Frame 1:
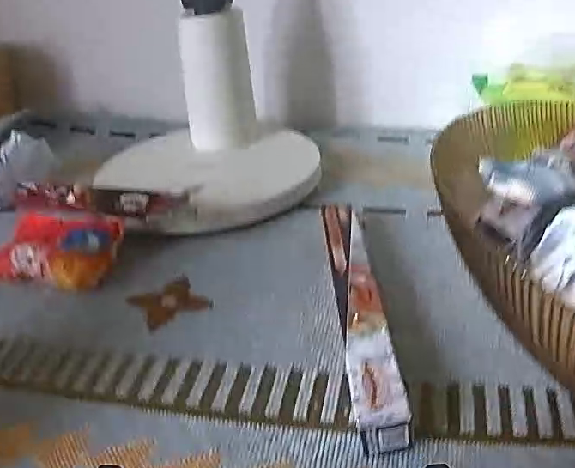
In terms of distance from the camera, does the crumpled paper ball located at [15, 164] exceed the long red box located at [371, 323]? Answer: Yes.
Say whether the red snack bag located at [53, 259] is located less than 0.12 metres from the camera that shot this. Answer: No.
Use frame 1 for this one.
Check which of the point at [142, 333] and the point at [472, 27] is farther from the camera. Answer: The point at [472, 27].
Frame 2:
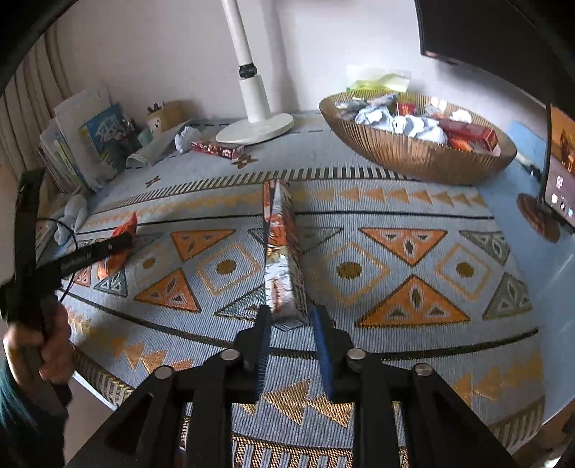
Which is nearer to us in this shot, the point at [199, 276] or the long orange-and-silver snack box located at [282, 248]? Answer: The long orange-and-silver snack box located at [282, 248].
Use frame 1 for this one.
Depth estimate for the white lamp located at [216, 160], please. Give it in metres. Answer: 0.365 metres.
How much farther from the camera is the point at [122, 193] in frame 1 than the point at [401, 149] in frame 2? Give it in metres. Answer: 0.134 metres.
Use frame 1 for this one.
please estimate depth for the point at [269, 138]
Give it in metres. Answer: 0.388 metres.
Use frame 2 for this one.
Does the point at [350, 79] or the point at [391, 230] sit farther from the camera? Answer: The point at [350, 79].
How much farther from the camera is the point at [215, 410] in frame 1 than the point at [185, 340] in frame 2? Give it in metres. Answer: 0.041 metres.
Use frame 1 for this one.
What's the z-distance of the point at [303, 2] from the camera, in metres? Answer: 0.413 metres.
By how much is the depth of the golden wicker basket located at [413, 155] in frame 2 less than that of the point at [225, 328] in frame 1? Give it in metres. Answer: 0.065 metres.
